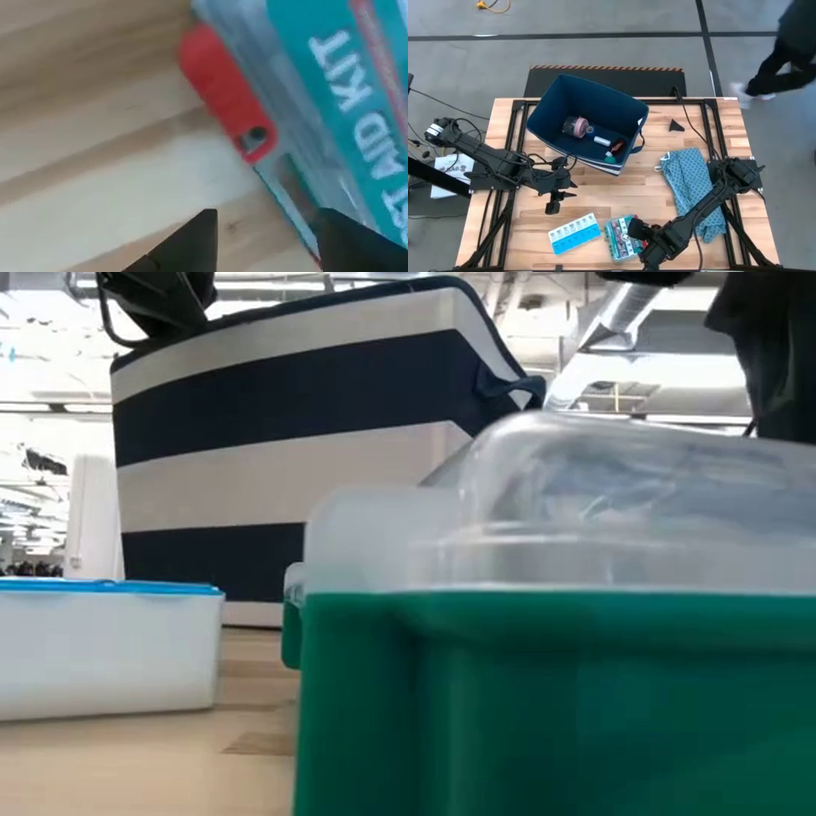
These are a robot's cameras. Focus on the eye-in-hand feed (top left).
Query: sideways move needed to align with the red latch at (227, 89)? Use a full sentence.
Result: The left/right displacement of the red latch at (227, 89) relative to the tool tip is 1.2 centimetres left.
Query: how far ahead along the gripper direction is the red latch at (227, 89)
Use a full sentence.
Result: The fingertips would draw level with the red latch at (227, 89) after a forward move of 1.1 centimetres.
